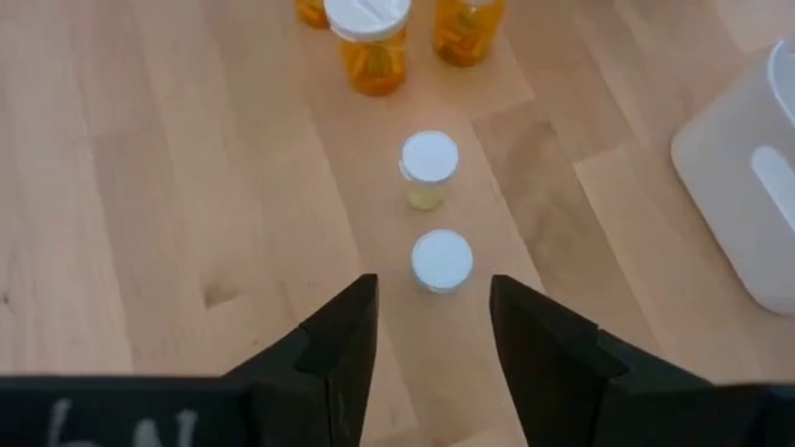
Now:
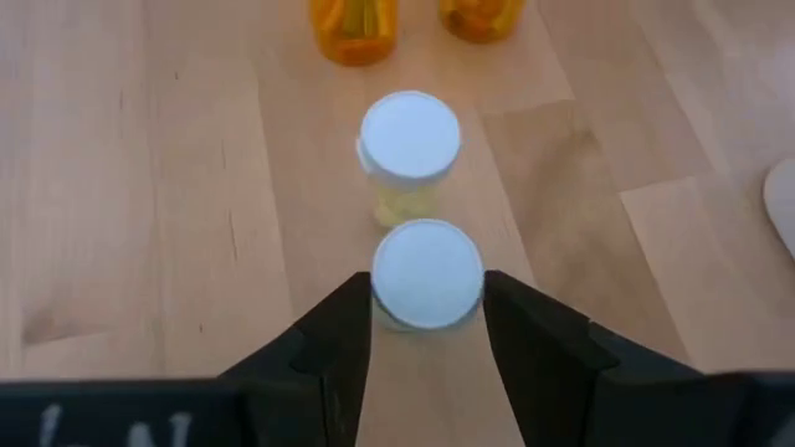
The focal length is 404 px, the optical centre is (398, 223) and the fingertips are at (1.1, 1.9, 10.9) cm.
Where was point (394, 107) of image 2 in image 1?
[419, 140]
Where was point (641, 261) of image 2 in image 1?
[589, 211]
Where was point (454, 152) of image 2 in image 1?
[455, 164]
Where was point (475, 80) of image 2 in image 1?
[464, 94]
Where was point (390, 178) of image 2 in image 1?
[421, 182]
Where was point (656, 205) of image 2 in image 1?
[598, 170]
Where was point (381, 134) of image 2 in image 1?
[414, 158]
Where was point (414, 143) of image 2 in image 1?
[433, 162]
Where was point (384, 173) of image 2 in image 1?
[417, 180]
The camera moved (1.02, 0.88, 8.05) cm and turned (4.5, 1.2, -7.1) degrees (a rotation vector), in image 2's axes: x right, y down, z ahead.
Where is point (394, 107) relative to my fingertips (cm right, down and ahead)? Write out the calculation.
In image 1: (419, 140)
Lens distortion: small
With the camera's turn undone = (419, 140) rotated by (-4.5, -1.2, 7.1) degrees = (418, 175)
Parallax in y = 175 - 107 = 68 px
Pixels from centre = 175 - 223 = -48 px
Depth = (focal length * move down - pixels from centre * move ahead) / parallax = (404 * 0.88 - (-48) * 8.05) / 68 = (355.52 - (-386.4)) / 68 = 741.92 / 68 = 10.9 cm
Right of the camera = (x - centre x) * depth / focal length = (394 - 398) * 10.9 / 404 = -0.1 cm
Down from the camera = (y - centre y) * depth / focal length = (107 - 223) * 10.9 / 404 = -3.1 cm
Offset = (right, down, depth) - fingertips = (-0.1, -3.1, 10.9) - (1.1, 1.9, 10.9) = (-1.2, -5.0, 0.0) cm
Between the fingers? no
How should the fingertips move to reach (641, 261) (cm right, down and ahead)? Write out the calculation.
In image 1: (589, 211)
Lens distortion: small
With the camera's turn undone = (589, 211) rotated by (-4.5, -1.2, 7.1) degrees = (577, 266)
Parallax in x = 577 - 641 = -64 px
Pixels from centre = 577 - 398 = 179 px
Depth = (focal length * move right - pixels from centre * move ahead) / parallax = (404 * 1.02 - 179 * 8.05) / (-64) = (412.08 - 1440.95) / (-64) = -1028.87 / (-64) = 16.1 cm
Right of the camera = (x - centre x) * depth / focal length = (641 - 398) * 16.1 / 404 = 9.7 cm
Down from the camera = (y - centre y) * depth / focal length = (261 - 223) * 16.1 / 404 = 1.5 cm
Offset = (right, down, depth) - fingertips = (9.7, 1.5, 16.1) - (1.1, 1.9, 10.9) = (8.6, -0.4, 5.2) cm
Between the fingers? no
